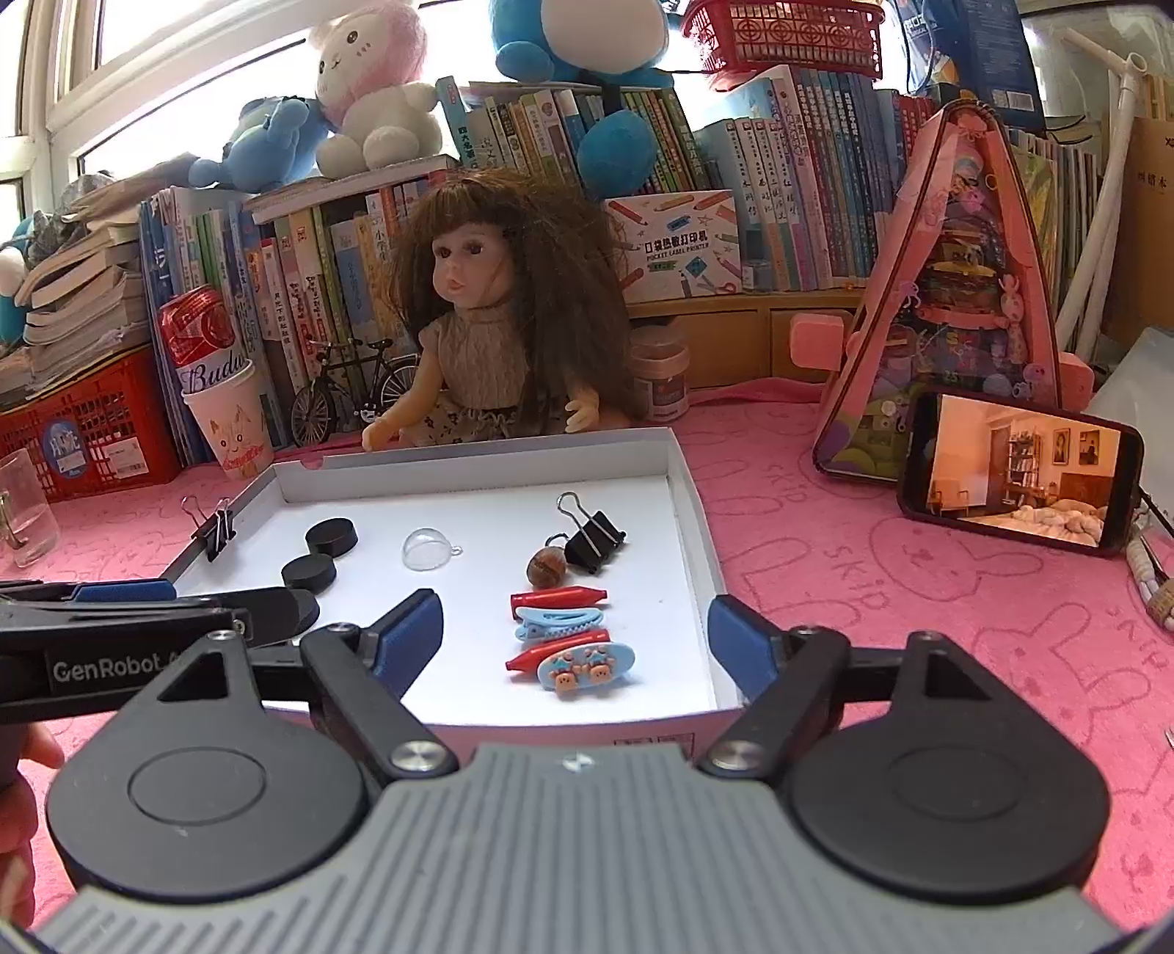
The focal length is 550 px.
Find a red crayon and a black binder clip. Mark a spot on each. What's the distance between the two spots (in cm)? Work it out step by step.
Red crayon: at (569, 597), depth: about 25.4 cm
Black binder clip: at (596, 538), depth: about 29.3 cm
Offset in the image plane: about 2.7 cm
Depth offset = 29.3 - 25.4 = 3.9 cm
Distance = sqrt(offset in the image plane^2 + depth offset^2) = sqrt(2.7^2 + 3.9^2) = 4.7 cm
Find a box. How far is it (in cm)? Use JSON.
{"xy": [679, 240], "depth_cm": 45.2}
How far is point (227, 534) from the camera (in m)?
0.310
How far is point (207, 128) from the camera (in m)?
0.524
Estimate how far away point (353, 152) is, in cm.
44.7
